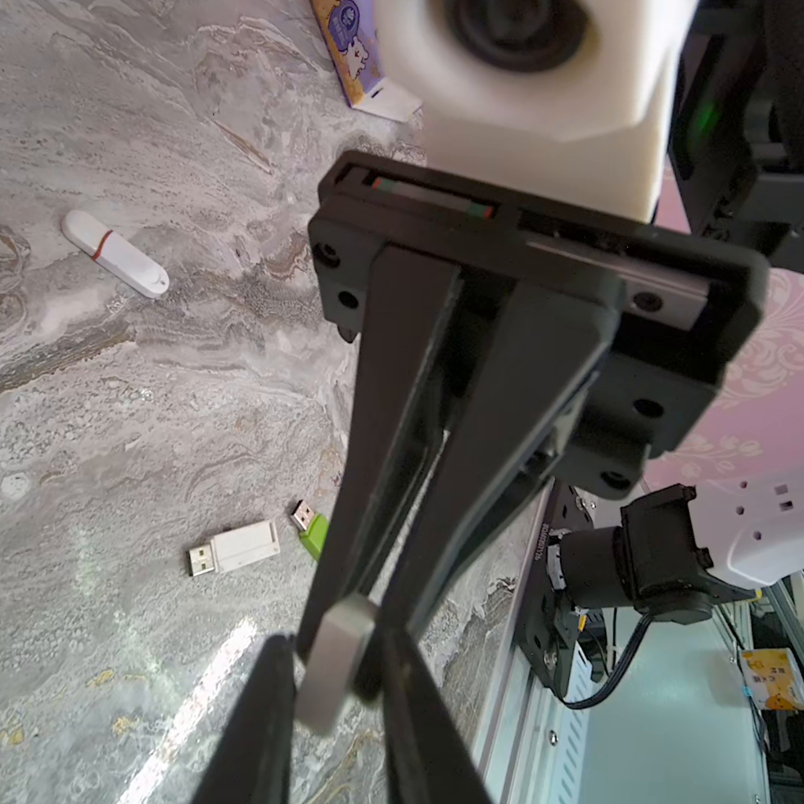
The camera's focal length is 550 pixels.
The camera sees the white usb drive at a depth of 0.093 m.
